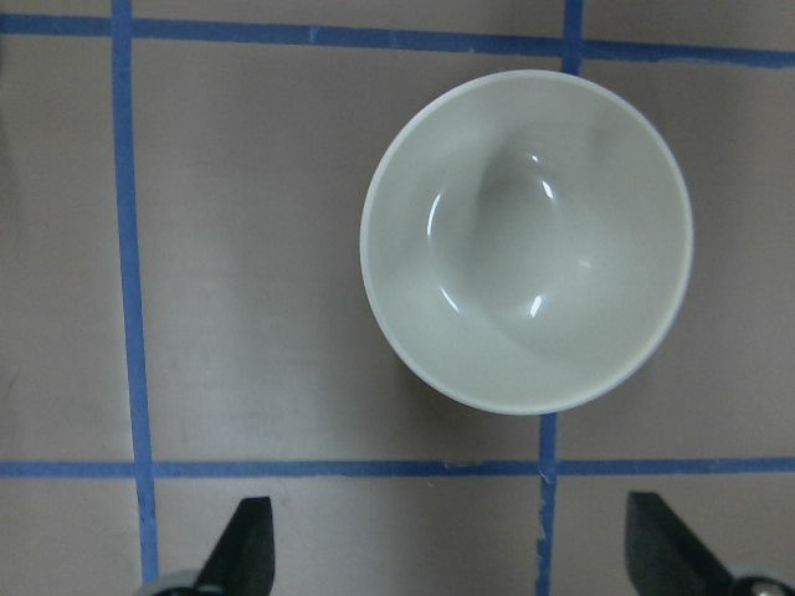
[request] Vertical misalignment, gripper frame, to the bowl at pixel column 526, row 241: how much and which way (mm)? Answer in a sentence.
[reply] Jog 71 mm up.
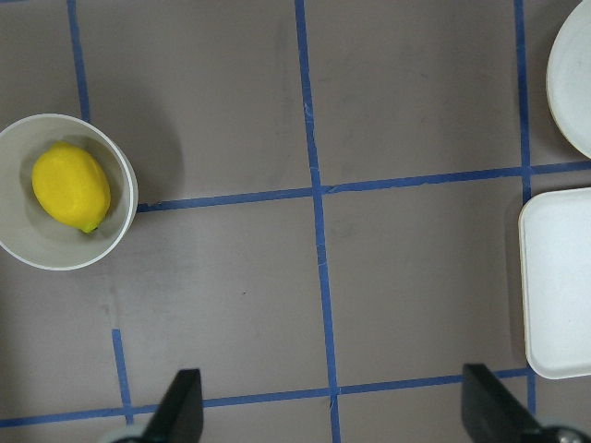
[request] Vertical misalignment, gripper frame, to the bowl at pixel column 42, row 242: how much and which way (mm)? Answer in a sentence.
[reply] Jog 4 mm up.
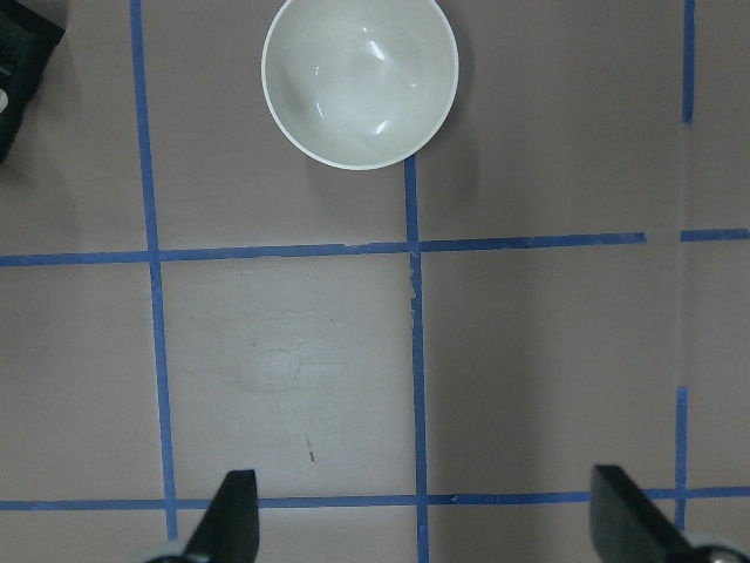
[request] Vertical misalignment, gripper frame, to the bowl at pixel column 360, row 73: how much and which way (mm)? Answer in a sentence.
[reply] Jog 205 mm up.
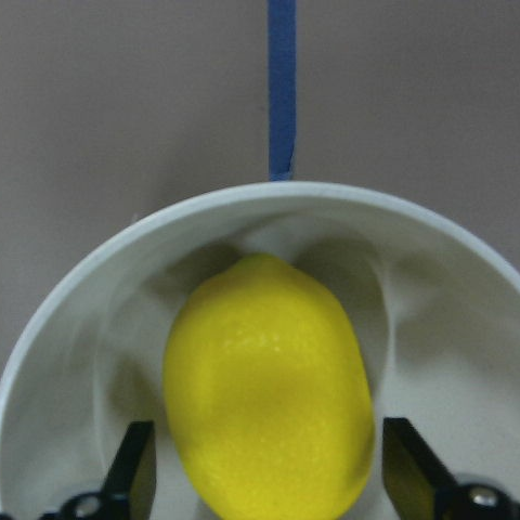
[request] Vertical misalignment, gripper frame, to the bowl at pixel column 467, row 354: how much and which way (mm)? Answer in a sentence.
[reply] Jog 21 mm up.
